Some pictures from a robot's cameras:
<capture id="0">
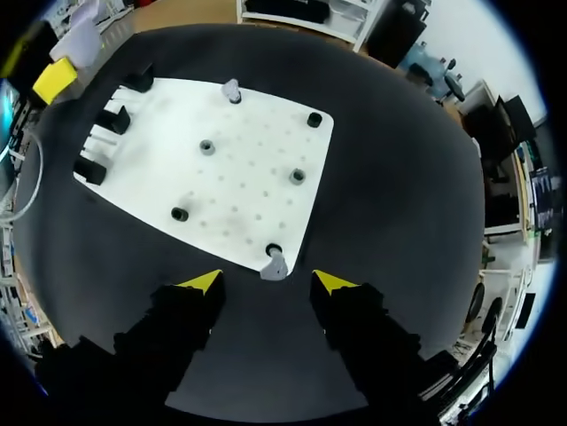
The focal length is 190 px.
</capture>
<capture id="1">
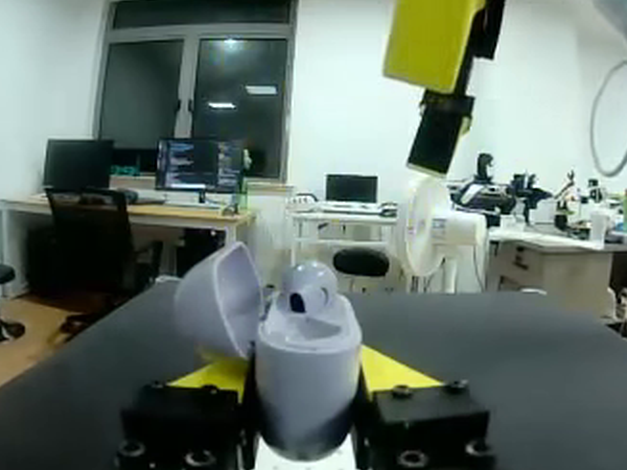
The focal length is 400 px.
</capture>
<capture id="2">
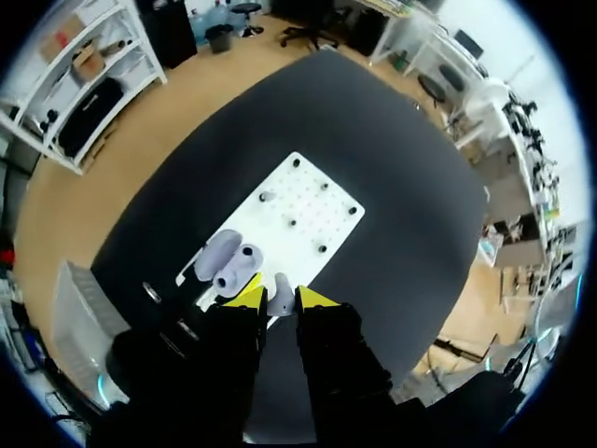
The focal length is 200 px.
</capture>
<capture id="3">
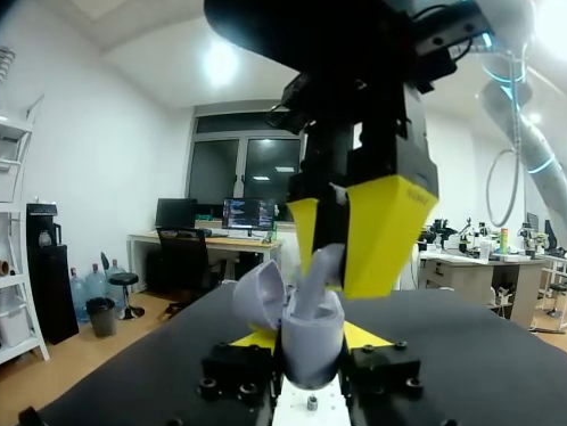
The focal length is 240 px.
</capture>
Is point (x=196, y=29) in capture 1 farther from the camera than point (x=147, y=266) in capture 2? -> yep
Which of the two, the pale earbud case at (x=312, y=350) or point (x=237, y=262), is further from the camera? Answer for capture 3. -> point (x=237, y=262)
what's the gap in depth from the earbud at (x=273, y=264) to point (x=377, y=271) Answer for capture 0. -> 0.041 metres
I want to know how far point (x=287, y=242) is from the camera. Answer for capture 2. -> 0.297 metres
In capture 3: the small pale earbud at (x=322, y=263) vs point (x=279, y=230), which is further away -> point (x=279, y=230)
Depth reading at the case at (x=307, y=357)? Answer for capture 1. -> 0.087 metres
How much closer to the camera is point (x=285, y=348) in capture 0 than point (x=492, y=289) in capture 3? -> 0.994 metres
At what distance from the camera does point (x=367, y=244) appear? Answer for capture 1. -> 2.320 metres
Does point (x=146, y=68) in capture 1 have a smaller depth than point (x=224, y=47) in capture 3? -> nope
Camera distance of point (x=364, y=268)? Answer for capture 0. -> 0.155 metres
